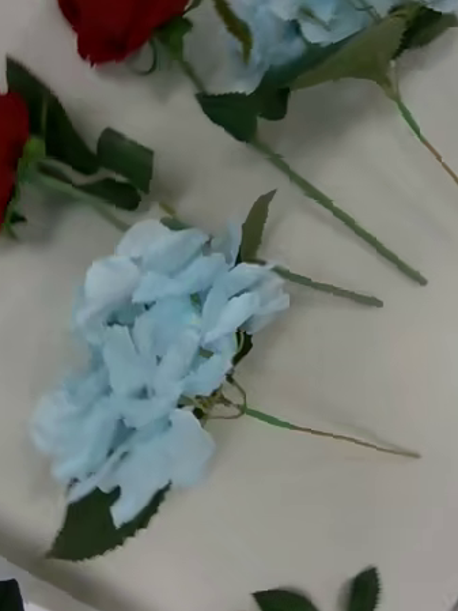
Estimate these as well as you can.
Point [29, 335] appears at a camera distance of 0.315 m.
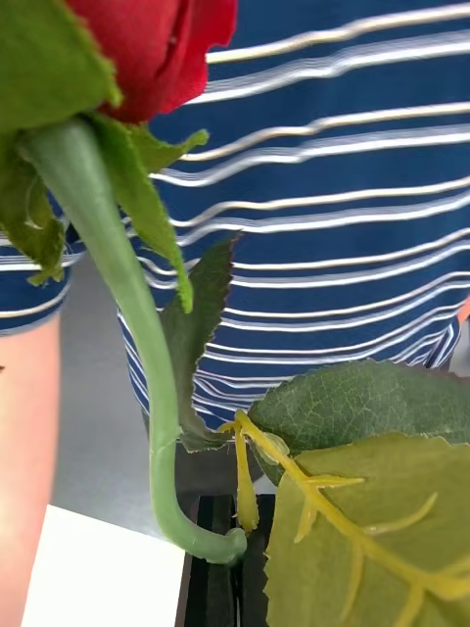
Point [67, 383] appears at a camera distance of 1.501 m.
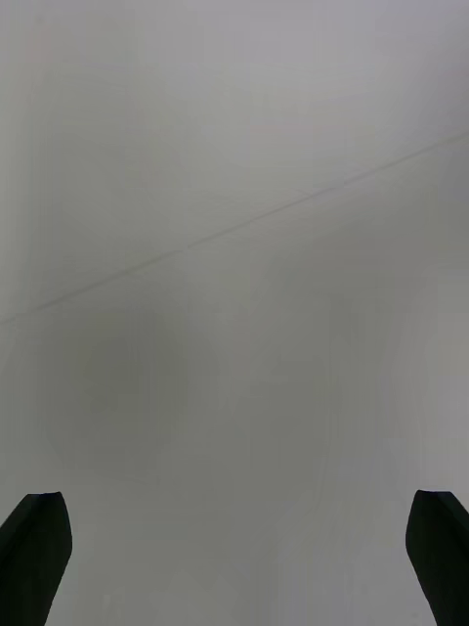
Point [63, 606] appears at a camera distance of 0.231 m.
